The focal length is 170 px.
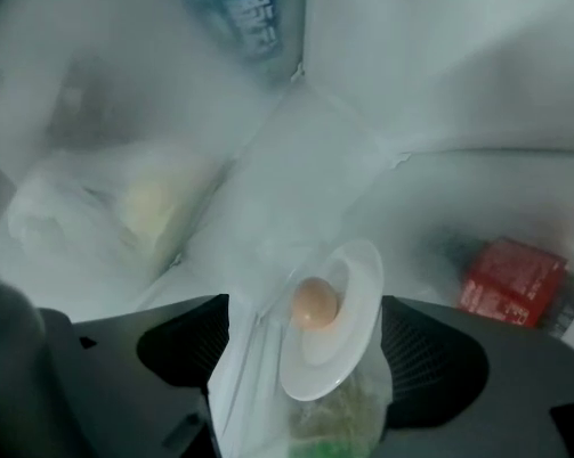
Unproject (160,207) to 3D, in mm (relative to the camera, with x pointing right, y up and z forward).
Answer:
(-150, 23, 181)

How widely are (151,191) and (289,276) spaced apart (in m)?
0.254

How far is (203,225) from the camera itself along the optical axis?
0.970 ft

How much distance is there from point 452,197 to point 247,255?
0.310 metres

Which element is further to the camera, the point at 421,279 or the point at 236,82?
the point at 421,279

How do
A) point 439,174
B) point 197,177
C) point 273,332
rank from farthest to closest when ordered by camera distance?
1. point 273,332
2. point 197,177
3. point 439,174

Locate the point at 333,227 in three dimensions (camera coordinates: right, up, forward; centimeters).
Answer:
(7.8, 0.3, 28.2)

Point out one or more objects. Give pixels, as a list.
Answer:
- egg [315,302]
- plate [334,335]

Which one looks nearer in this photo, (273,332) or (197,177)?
(197,177)

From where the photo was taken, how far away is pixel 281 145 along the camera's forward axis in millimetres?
245

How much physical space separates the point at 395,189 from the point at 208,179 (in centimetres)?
26.2

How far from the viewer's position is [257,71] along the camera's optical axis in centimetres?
14.2

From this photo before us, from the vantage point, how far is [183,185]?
0.189 meters

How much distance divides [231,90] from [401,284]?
1.211ft

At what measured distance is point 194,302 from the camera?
0.233ft

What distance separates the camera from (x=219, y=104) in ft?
0.587

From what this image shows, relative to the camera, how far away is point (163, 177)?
17.4 cm

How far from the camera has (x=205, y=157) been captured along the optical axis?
0.667 feet
